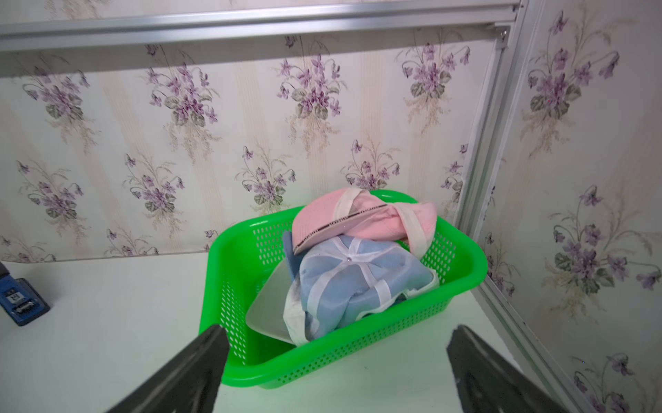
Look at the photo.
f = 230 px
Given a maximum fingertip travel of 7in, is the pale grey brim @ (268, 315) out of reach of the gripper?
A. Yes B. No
A
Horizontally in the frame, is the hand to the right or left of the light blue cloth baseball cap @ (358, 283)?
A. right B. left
B
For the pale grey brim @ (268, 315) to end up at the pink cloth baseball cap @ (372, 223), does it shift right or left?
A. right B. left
A
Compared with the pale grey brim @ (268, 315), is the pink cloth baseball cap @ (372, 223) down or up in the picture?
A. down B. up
B
